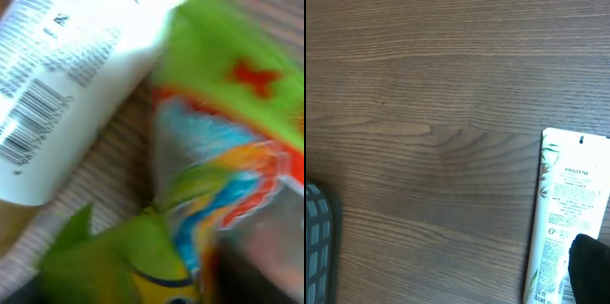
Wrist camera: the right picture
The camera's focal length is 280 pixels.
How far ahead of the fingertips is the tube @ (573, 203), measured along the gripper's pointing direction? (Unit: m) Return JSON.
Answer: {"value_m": 0.150}
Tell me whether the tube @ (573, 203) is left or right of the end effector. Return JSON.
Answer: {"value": "right"}
